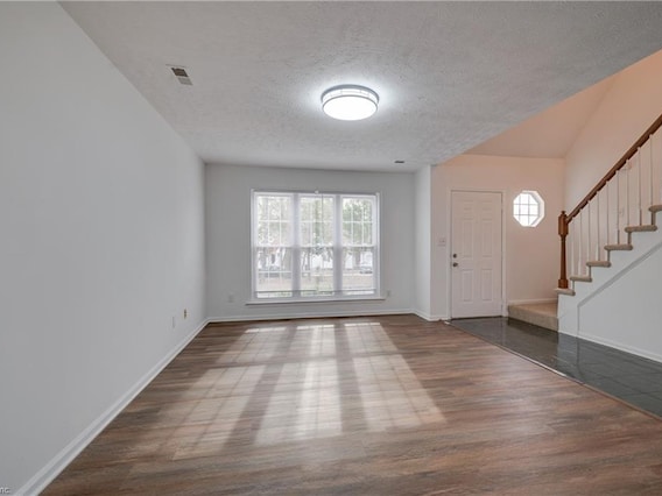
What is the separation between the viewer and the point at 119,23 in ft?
5.86

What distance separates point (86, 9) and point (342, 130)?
2.21 meters

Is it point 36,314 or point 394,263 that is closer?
point 36,314

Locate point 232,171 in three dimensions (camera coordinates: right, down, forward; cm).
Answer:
(-155, -121, 493)

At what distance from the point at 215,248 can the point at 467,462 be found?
14.2 ft

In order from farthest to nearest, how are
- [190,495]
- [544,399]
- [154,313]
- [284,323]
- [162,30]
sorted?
[284,323] > [154,313] > [544,399] > [162,30] > [190,495]

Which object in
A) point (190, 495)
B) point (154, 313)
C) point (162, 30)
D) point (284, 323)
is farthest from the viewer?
point (284, 323)

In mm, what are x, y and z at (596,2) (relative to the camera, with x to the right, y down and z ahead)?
(1372, -1268, 1529)

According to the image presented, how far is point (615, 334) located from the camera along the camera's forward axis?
11.1 feet

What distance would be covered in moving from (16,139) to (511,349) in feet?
14.1

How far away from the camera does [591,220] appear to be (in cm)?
465

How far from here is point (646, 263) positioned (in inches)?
122

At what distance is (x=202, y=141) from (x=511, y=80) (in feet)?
10.8

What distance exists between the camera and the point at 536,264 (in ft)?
16.8

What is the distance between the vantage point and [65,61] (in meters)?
1.74

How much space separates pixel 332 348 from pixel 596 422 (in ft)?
7.77

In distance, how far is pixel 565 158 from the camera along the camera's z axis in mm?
5207

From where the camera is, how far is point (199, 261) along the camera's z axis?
14.8ft

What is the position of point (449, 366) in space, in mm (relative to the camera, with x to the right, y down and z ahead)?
(1176, 1172, 2989)

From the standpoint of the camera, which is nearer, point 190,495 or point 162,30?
point 190,495

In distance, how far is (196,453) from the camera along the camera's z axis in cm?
180

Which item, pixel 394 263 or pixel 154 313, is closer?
pixel 154 313

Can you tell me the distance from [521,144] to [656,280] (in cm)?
280
